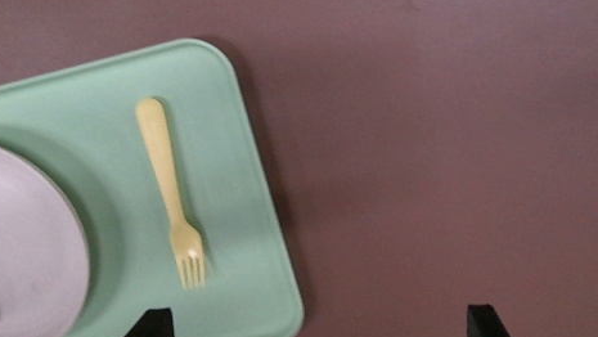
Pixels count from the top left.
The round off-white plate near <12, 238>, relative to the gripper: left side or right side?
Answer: That's left.
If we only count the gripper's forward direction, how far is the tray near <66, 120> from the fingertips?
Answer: That'd be 23.7cm.
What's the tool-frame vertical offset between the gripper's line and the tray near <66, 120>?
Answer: Approximately 4.2cm up.
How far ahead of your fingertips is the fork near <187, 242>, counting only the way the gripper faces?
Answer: Looks like 24.1cm.
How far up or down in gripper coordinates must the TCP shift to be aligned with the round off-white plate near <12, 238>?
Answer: Shift 5.8cm down.
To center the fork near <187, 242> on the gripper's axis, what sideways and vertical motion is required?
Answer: You'd move 12.5cm left and 5.9cm down.
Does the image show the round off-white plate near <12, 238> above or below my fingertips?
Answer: In the image, the round off-white plate near <12, 238> is above the fingertips.
